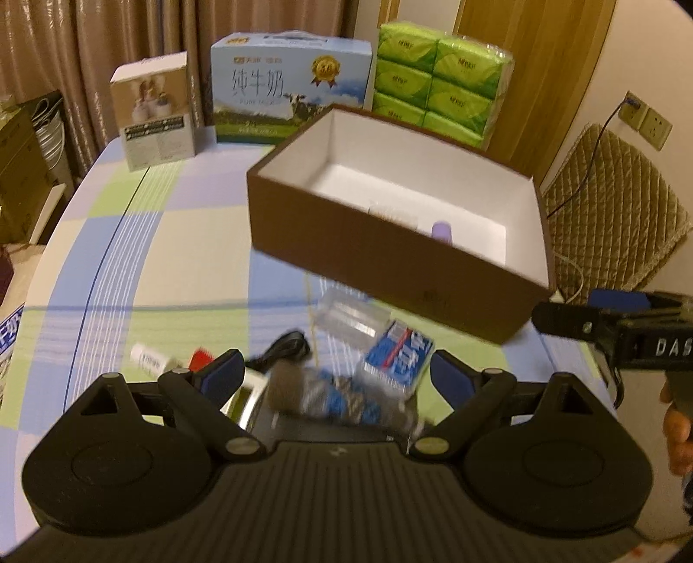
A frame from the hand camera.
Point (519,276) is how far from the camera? 10.7 inches
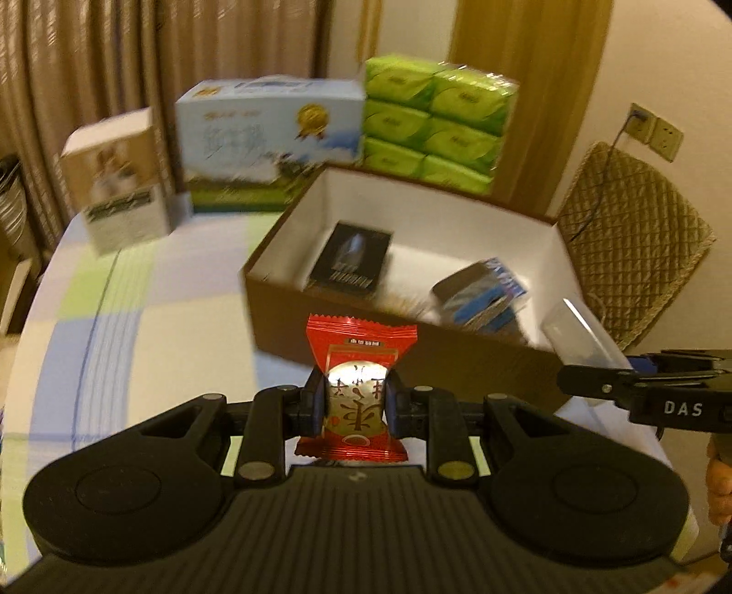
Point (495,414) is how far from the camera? 3.3 inches
